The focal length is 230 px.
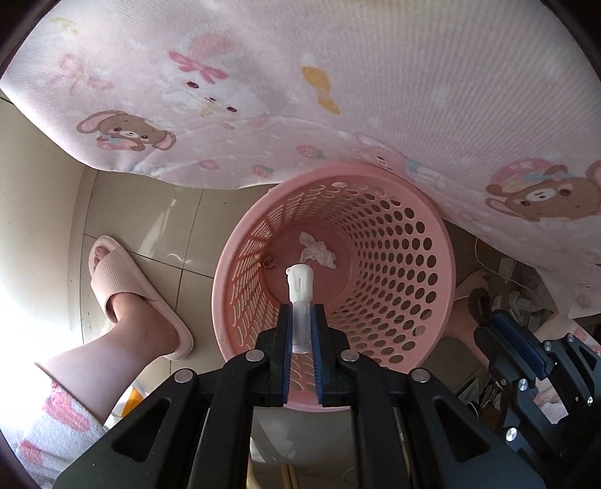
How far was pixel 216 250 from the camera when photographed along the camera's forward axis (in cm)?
37.7

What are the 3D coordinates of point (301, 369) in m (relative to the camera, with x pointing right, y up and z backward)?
(0.003, -0.142, -0.250)

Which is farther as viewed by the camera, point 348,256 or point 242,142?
point 348,256

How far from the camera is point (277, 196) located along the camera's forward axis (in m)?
0.170

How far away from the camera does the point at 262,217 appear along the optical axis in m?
0.180

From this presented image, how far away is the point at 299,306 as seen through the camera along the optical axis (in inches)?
5.23

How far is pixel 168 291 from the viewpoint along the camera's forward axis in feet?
1.208

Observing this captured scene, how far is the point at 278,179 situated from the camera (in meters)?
0.273

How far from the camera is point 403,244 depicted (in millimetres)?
269

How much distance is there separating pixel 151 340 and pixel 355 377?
336 millimetres

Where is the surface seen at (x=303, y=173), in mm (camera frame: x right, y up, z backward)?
(3, 60, -171)

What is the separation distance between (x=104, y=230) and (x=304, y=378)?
438 millimetres

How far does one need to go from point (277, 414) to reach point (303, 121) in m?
0.557

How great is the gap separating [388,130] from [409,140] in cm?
1.1

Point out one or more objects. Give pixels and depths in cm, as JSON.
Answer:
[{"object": "pink bear-print cloth", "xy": [338, 94], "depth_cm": 7.3}, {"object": "crumpled white tissue", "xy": [316, 252], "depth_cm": 39.5}, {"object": "white plastic tube", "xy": [299, 301], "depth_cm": 13.5}, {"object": "pink basket", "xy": [445, 278], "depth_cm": 21.6}]

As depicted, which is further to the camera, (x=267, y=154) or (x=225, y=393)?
(x=267, y=154)

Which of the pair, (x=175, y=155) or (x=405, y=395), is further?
(x=175, y=155)

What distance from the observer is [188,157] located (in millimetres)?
205
